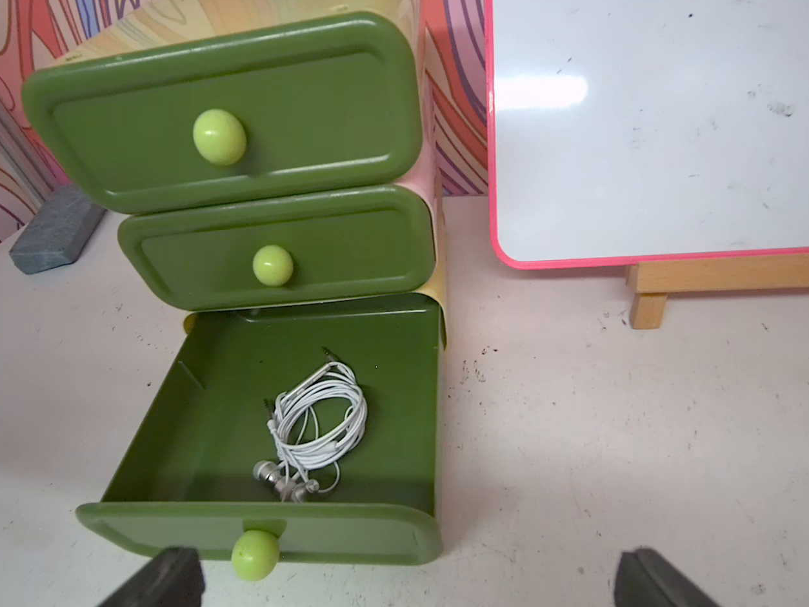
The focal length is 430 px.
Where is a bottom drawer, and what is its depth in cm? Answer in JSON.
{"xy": [220, 409], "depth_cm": 34.7}
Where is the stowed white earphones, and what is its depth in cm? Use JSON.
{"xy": [320, 421], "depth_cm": 32.7}
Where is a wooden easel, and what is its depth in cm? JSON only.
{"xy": [789, 272], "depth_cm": 30.2}
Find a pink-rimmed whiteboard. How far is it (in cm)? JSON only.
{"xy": [756, 108], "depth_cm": 28.3}
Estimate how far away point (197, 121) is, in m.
0.222
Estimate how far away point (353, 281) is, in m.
0.298
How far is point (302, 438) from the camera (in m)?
0.319
